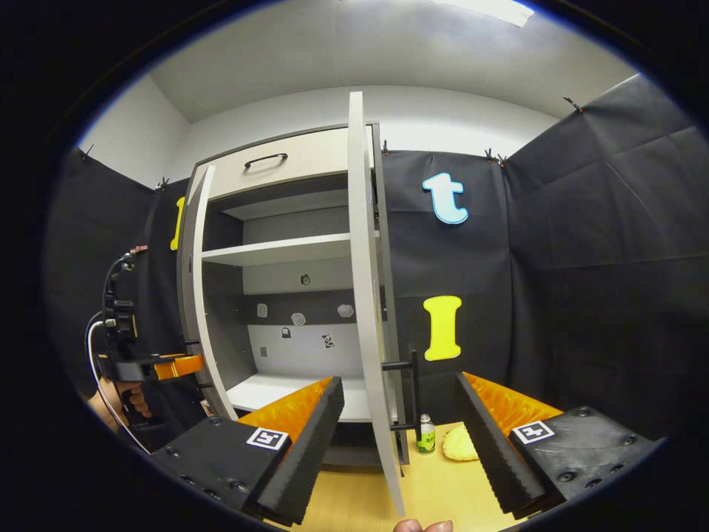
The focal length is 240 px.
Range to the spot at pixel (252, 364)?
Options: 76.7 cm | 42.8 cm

76.7 cm

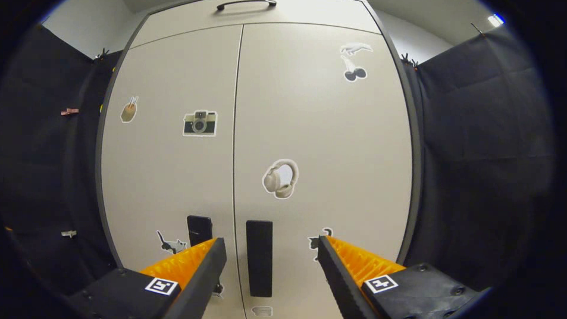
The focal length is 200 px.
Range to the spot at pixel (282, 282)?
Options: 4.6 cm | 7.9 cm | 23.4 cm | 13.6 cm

23.4 cm

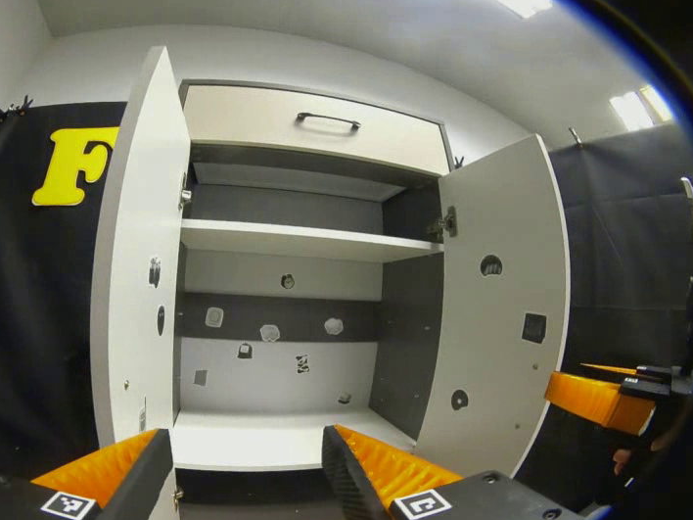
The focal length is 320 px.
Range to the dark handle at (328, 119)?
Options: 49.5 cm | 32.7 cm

49.5 cm

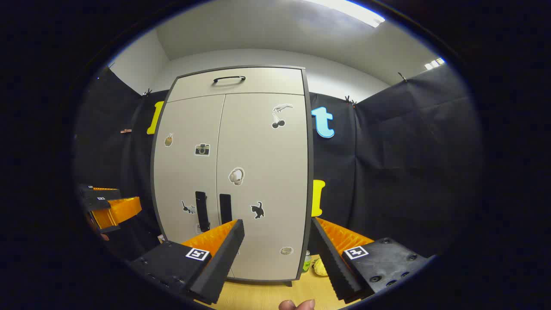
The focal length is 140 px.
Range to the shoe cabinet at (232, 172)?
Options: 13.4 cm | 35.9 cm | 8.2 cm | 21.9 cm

35.9 cm

